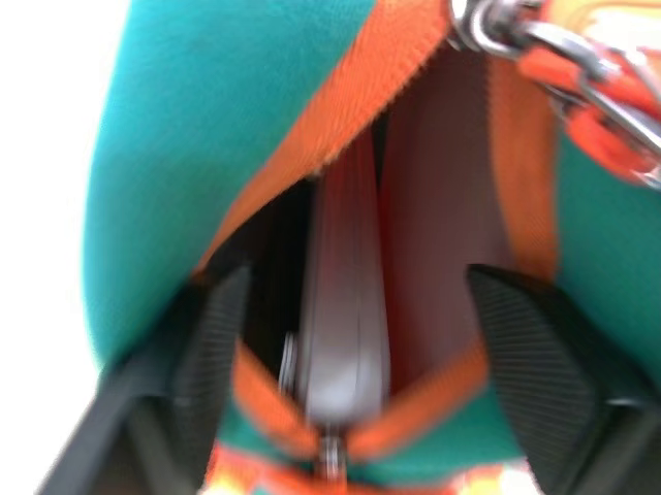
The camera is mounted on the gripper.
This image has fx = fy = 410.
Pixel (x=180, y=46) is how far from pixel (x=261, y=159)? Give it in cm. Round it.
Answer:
Roughly 2 cm.
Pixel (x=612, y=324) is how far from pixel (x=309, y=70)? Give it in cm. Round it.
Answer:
Roughly 6 cm.
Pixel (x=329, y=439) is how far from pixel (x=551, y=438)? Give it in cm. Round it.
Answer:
Roughly 7 cm.
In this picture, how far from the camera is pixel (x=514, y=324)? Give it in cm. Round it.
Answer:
Roughly 8 cm.
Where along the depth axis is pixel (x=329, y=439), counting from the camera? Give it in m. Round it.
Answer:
Roughly 0.12 m.
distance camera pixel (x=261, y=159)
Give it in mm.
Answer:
Roughly 71 mm.
